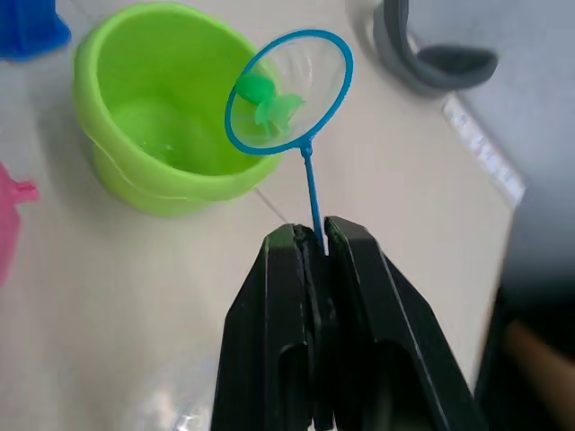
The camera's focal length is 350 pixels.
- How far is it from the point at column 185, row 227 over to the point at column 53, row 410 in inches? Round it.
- approximately 5 inches
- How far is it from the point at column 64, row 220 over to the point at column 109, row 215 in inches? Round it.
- approximately 1 inch
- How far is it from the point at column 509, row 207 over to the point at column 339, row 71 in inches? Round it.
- approximately 20 inches
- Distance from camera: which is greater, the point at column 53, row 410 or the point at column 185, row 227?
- the point at column 185, row 227
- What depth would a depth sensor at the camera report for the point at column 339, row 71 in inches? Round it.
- approximately 7 inches
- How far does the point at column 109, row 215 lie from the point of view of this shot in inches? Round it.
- approximately 9 inches
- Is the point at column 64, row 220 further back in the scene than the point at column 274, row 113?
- yes
